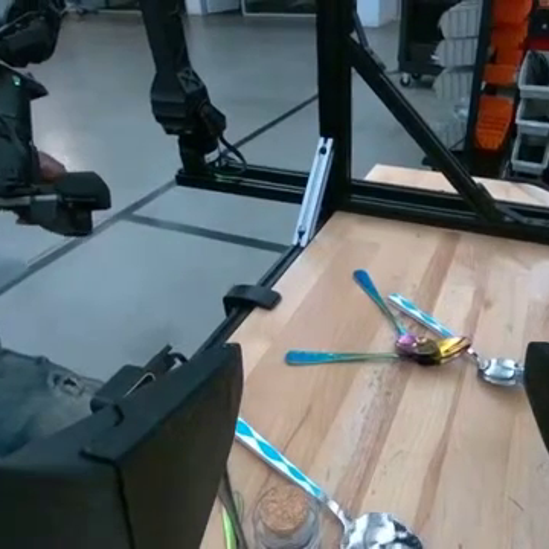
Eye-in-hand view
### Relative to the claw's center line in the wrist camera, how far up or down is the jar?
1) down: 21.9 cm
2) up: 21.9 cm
1

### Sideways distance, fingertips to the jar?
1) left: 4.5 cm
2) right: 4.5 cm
1

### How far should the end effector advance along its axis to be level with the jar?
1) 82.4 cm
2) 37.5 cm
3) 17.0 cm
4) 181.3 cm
3

